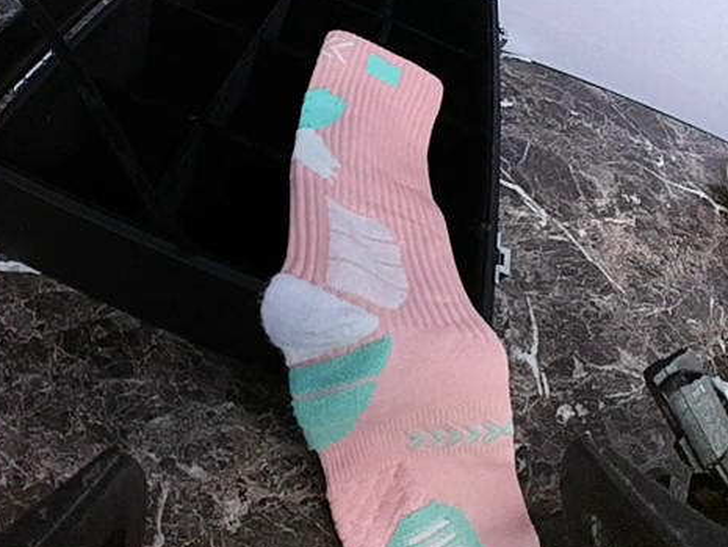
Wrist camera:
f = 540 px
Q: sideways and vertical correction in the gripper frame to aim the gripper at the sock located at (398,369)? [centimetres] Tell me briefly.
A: Go 1.9 centimetres to the right and 5.7 centimetres down.
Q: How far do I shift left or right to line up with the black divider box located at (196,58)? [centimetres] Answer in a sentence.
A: The lateral shift required before the jaws line up with the black divider box located at (196,58) is 9.6 centimetres to the left.
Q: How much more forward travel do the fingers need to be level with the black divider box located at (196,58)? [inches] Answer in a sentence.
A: Looking down the gripper's axis, the fingertips are behind the black divider box located at (196,58) by 10.8 inches.
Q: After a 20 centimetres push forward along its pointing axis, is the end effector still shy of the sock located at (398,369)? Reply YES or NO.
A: NO
